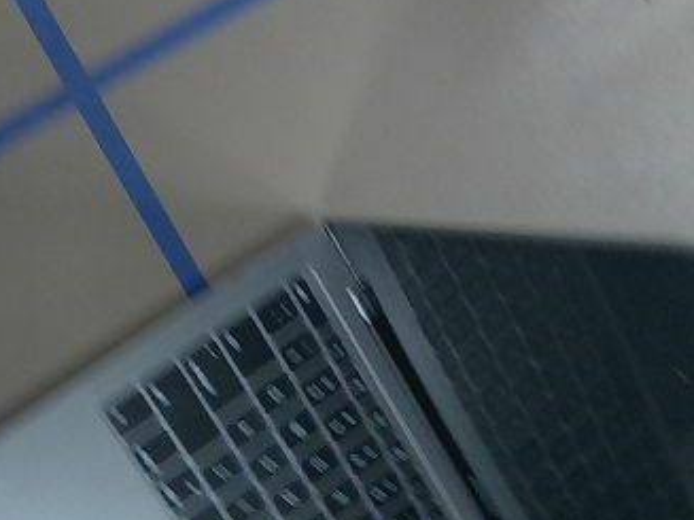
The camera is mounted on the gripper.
Tell me the depth offset from the point at [85, 81] to the point at [484, 484]. Measure in centimetres. Digits only.
6.1
If I'm looking through this camera, how far away is the point at [472, 117] in centimetres? Digits only.
41.2
How far off is the point at [338, 310] from whoever took this picture in centimetres? Digits only.
38.2
Estimate the real-world distance between the point at [32, 202] and the point at [319, 334]. Measure in centimetres. Digits only.
11.9
How far off is the point at [319, 334] from whoever took this picture in centimetres? Digits only.
38.1
How far off is the point at [310, 156] from whoever took this picture in centimetres? Digits only.
39.0
For the log: distance between the point at [472, 117] and the point at [338, 310] in centimetres? Digits only.
10.1
